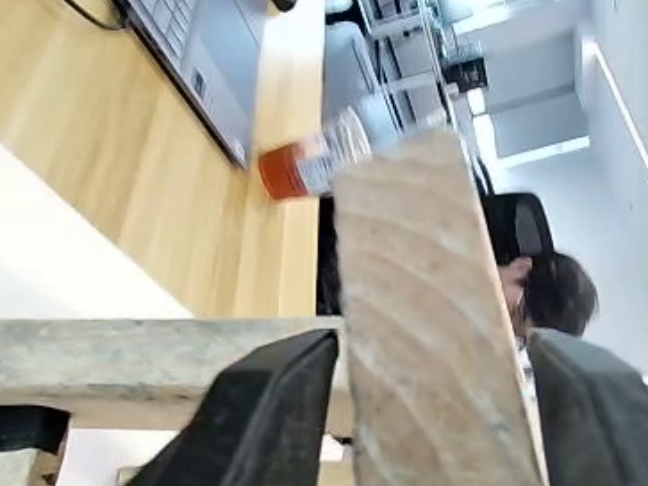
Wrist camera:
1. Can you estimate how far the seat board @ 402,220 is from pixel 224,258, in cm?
About 43.6 cm.
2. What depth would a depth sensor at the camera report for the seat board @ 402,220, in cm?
About 11.5 cm.
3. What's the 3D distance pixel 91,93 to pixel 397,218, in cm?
About 37.5 cm.
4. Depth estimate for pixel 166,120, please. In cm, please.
About 51.4 cm.
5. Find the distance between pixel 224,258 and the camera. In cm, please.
About 53.7 cm.
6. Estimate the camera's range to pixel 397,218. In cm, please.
About 11.6 cm.
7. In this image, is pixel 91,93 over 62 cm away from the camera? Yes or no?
No.
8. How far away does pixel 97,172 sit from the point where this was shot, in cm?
About 41.3 cm.
